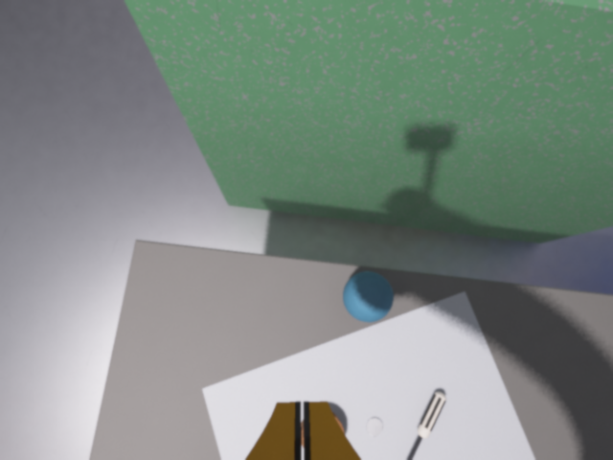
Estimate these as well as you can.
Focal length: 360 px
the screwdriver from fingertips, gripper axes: 14 cm to the right / 22 cm down / 20 cm forward
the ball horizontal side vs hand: Right
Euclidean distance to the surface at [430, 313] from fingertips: 34 cm
